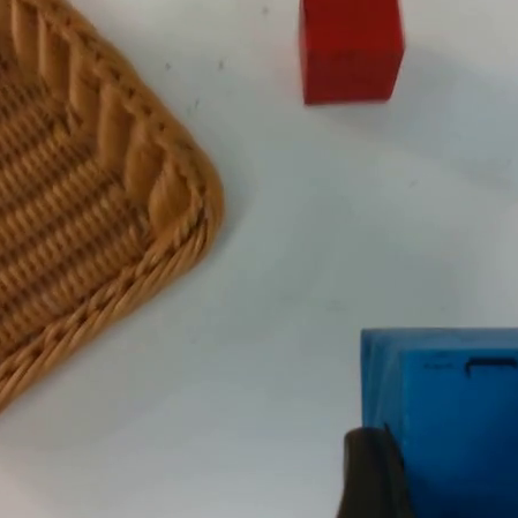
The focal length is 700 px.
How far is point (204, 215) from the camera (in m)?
0.300
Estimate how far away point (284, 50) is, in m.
0.405
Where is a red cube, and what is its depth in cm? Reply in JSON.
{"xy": [351, 45], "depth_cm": 34.9}
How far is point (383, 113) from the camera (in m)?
0.393
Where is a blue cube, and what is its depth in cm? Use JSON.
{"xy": [507, 432], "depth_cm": 10.3}
